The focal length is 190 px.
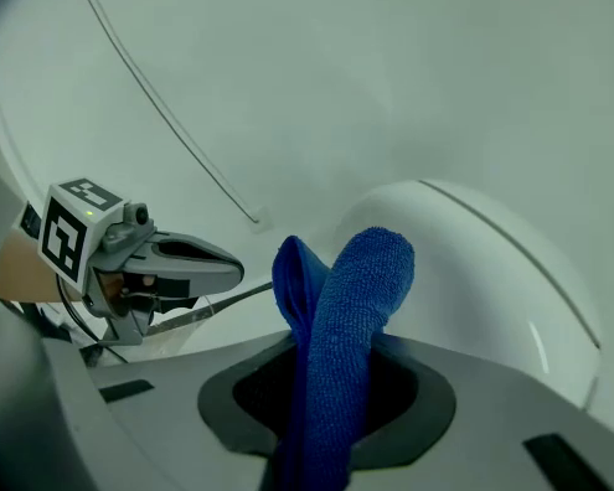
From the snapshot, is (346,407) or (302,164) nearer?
(346,407)

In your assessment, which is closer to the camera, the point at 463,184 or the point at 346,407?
the point at 346,407

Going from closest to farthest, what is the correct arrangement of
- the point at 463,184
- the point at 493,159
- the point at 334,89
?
the point at 493,159
the point at 463,184
the point at 334,89

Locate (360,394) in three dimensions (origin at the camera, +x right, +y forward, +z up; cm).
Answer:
(2.1, 6.5, -6.4)

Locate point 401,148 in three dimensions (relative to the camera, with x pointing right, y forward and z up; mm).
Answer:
(341, 588, 363)

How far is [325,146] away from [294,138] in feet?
0.362

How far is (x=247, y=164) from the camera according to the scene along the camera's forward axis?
592 mm

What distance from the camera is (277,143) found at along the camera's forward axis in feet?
1.855

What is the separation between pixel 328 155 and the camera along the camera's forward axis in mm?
615

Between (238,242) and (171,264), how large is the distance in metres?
0.642

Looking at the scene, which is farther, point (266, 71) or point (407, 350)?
point (266, 71)

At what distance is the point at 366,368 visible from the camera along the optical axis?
0.236ft

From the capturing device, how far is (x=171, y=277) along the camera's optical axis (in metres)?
0.144

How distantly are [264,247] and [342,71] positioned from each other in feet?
2.341

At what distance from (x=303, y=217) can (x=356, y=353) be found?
69.4cm

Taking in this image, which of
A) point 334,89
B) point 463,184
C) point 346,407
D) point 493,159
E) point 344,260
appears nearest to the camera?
point 346,407

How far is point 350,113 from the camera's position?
53.3 cm

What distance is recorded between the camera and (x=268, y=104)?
0.488m

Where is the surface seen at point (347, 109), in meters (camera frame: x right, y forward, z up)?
(0.125, 0.526, 0.451)

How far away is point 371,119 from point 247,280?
0.868m

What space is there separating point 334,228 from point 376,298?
2.387 feet

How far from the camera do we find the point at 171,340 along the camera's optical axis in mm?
993

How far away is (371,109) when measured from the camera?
531mm
